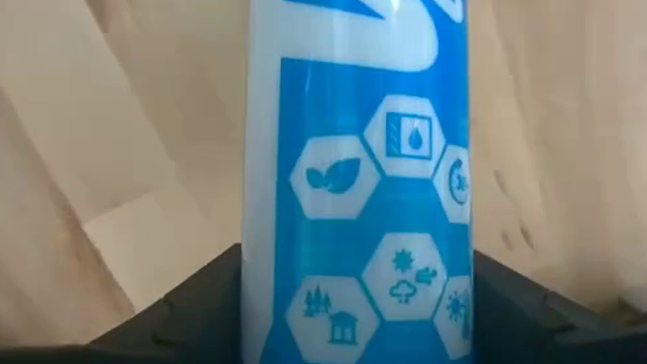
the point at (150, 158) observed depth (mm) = 166
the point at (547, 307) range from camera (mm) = 72
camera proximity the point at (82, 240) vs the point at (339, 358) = point at (339, 358)
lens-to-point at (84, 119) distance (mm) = 158
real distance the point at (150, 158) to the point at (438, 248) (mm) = 131
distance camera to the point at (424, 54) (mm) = 74
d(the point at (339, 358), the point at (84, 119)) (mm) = 142
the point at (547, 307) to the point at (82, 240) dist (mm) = 170
